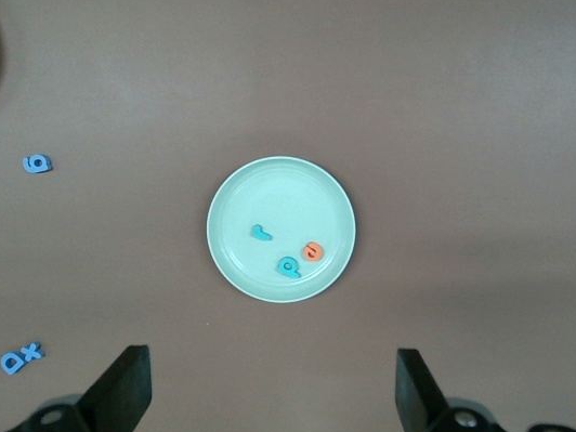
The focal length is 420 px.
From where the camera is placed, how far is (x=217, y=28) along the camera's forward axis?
1.807 ft

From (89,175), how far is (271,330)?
1.108ft

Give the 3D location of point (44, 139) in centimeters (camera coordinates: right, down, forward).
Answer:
(-33.7, -10.7, 58.9)

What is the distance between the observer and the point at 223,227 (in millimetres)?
579

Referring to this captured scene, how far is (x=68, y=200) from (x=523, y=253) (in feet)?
2.111

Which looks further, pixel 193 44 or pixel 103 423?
pixel 193 44

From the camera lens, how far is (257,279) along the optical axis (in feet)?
1.938

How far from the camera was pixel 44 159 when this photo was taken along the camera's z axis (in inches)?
23.07

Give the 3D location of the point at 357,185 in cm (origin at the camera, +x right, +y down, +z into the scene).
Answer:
(9.6, -4.2, 57.1)

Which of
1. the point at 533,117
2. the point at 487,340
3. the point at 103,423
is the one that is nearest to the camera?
the point at 103,423

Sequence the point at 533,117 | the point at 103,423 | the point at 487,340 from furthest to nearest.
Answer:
the point at 487,340 > the point at 533,117 > the point at 103,423

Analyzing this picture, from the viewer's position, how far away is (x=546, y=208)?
0.559 metres

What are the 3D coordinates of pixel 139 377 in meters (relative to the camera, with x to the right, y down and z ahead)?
(-0.050, 0.054, 0.144)

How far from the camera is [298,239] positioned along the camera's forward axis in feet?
1.912

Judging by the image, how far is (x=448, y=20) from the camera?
530 mm

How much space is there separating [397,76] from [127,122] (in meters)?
0.372

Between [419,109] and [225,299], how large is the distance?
14.84 inches

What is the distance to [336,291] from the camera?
0.596m

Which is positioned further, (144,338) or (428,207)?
(144,338)

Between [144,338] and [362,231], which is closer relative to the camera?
[362,231]

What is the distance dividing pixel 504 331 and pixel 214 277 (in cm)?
42.1

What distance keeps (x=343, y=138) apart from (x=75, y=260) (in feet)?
1.380

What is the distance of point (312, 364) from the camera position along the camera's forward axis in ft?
2.019
